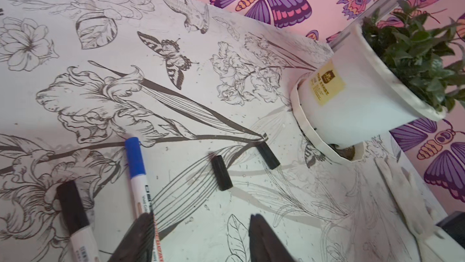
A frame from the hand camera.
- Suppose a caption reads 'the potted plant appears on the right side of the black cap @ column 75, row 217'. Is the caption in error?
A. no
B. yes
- A. no
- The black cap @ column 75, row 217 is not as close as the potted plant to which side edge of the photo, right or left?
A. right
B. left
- A. right
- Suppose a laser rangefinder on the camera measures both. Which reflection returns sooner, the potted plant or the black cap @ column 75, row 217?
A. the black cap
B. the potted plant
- A. the black cap
